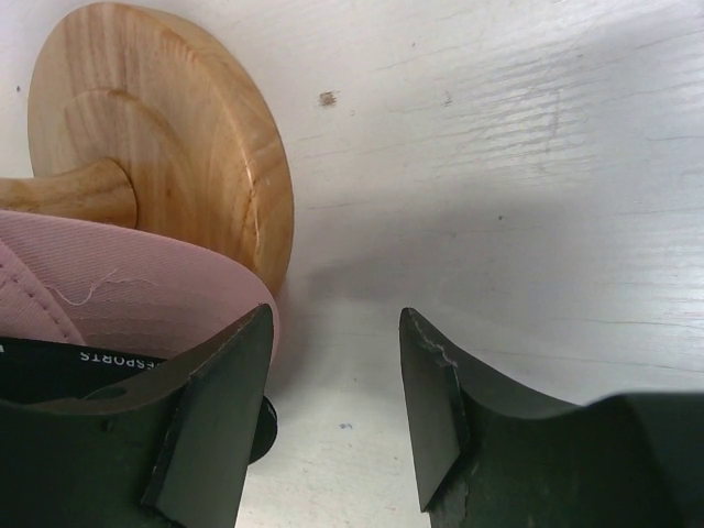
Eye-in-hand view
Prompt: Depth of the point at (x=512, y=135) from the viewer?
(A) 7.7 cm
(B) 35.2 cm
(C) 12.8 cm
(D) 21.2 cm
Response: (C)

Prompt: How much distance lies between the point at (x=512, y=135) and the point at (x=591, y=26), point to point?
(A) 1.5 cm
(B) 3.2 cm
Response: (B)

Prompt: Could you work out the distance between the point at (x=659, y=129) and the point at (x=283, y=180)?
(A) 12.1 cm
(B) 8.3 cm
(C) 17.7 cm
(D) 5.6 cm
Response: (A)

Prompt: Tell me if the point at (x=283, y=180) is nearer to the camera than 10 cm.
(A) No
(B) Yes
Response: (A)

Prompt: Is the point at (x=591, y=26) or the point at (x=233, y=17) the nearer one?
(A) the point at (x=591, y=26)
(B) the point at (x=233, y=17)
Response: (A)

Prompt: What's the camera depth reading for the point at (x=659, y=129)?
(A) 11.0 cm
(B) 5.9 cm
Response: (A)

